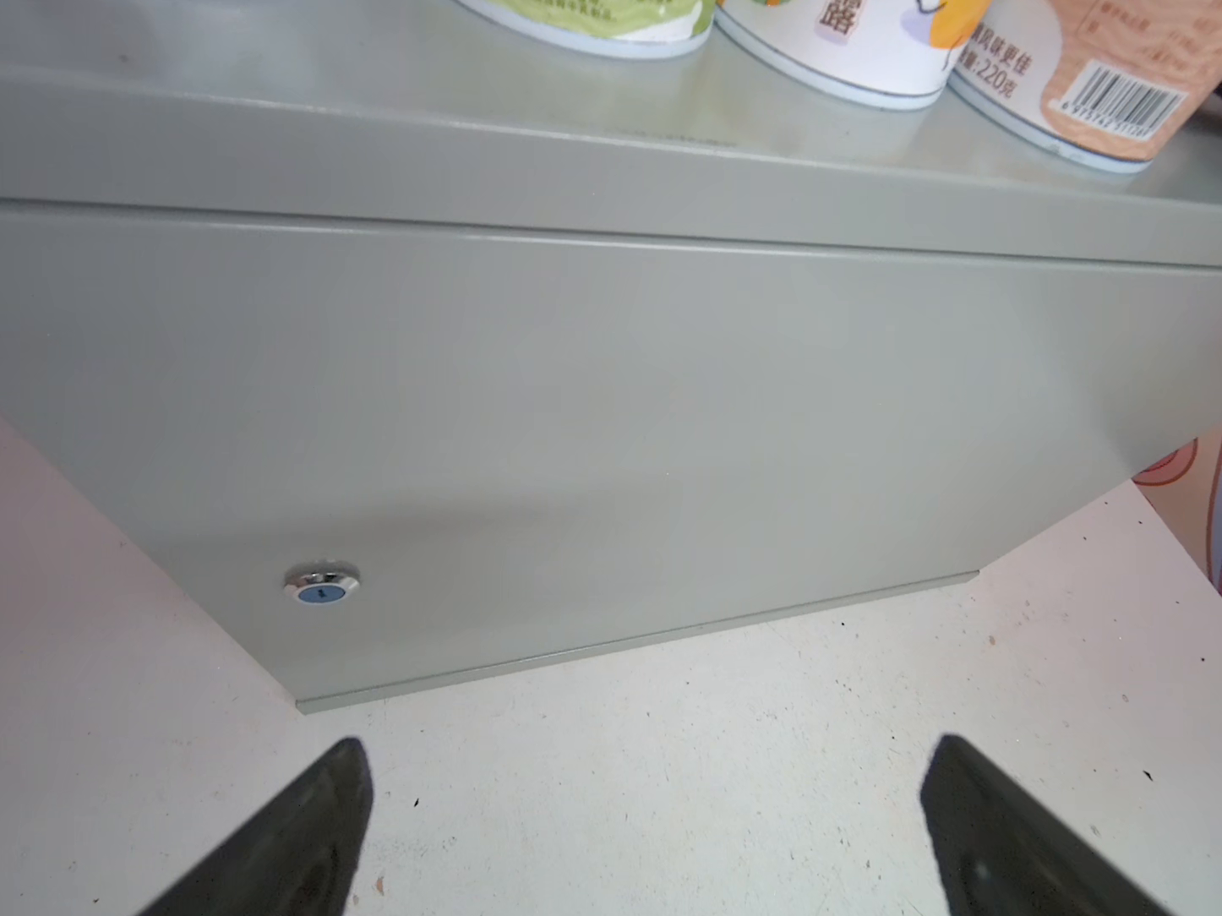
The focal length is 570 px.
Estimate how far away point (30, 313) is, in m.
0.11
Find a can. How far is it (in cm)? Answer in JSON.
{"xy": [859, 24], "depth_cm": 13.5}
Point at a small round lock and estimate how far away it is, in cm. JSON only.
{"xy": [318, 584], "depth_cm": 21.4}
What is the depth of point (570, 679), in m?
0.39
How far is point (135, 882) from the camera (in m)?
0.29
